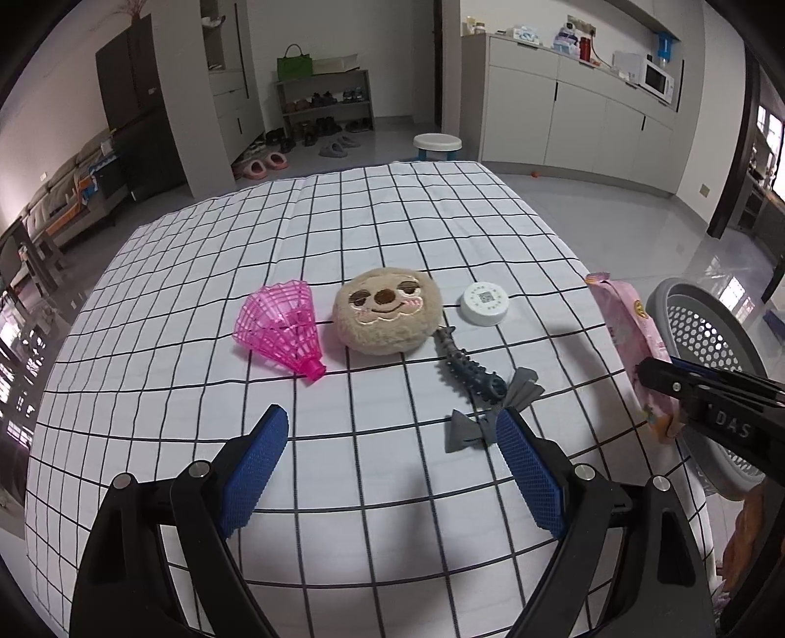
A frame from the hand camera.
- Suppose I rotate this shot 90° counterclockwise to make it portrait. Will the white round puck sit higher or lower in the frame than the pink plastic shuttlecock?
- Higher
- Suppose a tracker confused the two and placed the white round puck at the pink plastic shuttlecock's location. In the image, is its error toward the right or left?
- Left
